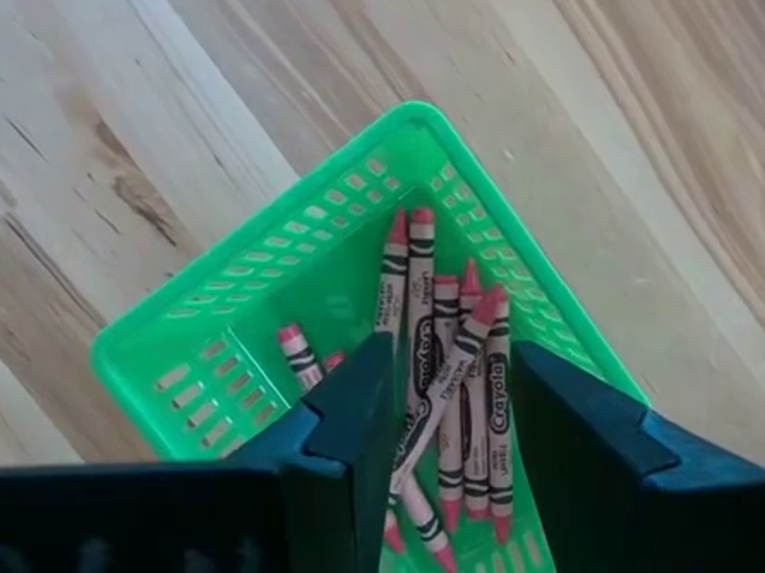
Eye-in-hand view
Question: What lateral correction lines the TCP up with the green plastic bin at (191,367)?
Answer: Estimate: 8.0 centimeters left.

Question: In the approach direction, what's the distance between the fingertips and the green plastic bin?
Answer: Something like 5.5 centimeters.

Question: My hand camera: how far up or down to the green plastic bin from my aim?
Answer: Offset is 3.5 centimeters down.

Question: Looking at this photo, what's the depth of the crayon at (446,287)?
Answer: Approximately 18.9 centimeters.

